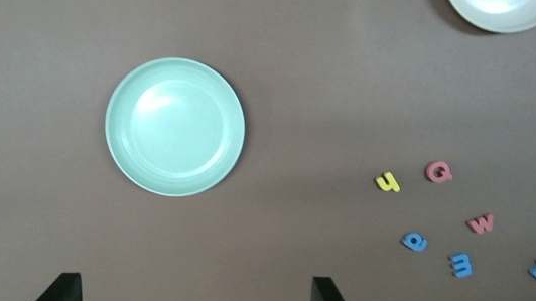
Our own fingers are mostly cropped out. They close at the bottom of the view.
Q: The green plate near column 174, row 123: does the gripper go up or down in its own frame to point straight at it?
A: up
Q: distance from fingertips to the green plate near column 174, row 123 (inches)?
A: 16.9
